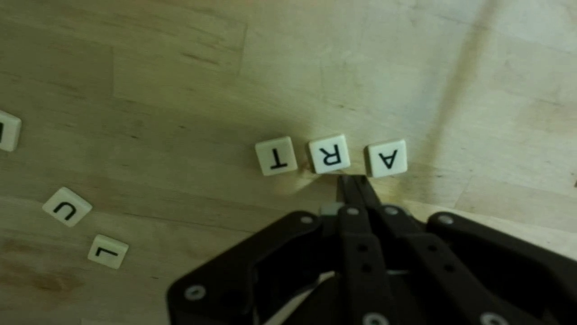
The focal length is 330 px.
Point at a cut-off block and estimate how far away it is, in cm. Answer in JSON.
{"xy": [8, 131], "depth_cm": 15.9}
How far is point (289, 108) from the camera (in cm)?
16.2
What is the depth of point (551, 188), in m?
0.190
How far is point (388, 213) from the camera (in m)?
0.126
